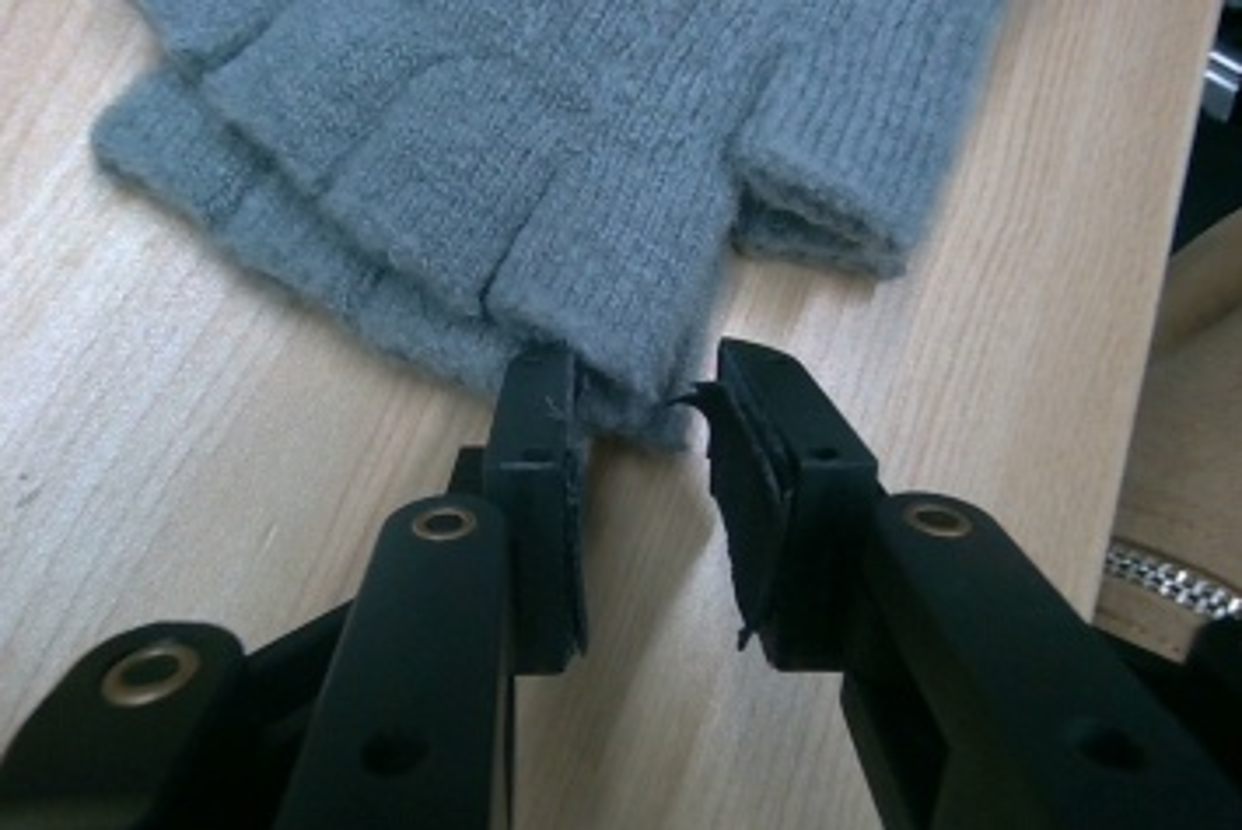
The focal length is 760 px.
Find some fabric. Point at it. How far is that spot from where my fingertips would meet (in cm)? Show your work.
Where the fingertips would meet: at (632, 387), depth ≈ 10.8 cm
Fabric: at (519, 148), depth ≈ 11.2 cm
Ahead = object depth − fingertip depth = 11.2 − 10.8 = 0.4 cm
Right of the fingertips ≈ -1.6 cm
Down from the fingertips ≈ -3.5 cm
Total distance = √(ahead² + right² + down²) = √(0.4² + (-1.6)² + (-3.5)²) = 3.9 cm
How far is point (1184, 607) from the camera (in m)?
0.131
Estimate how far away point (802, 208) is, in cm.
11.8
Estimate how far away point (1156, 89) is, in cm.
14.4
